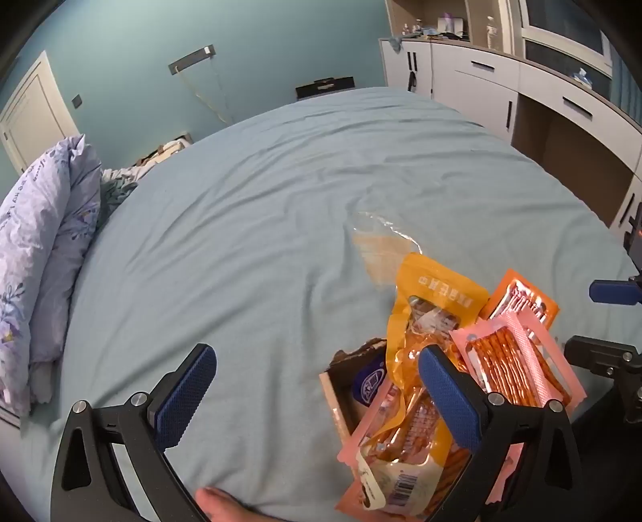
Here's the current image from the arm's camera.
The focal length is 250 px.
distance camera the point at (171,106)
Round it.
I'd estimate 1.17 meters.
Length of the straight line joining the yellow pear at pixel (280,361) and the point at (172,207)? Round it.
No yellow pear in view, so I can't say.
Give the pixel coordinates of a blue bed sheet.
(261,225)
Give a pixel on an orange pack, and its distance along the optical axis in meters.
(522,301), 0.15 meters
